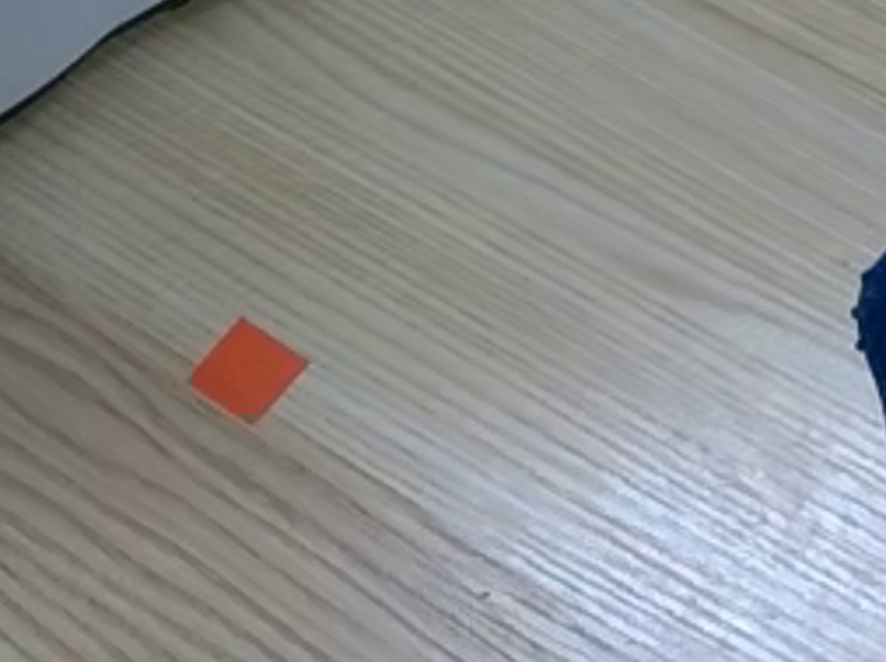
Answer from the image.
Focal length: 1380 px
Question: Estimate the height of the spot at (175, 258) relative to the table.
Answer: It's 0 mm up.

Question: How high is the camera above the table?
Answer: The camera is at 280 mm.

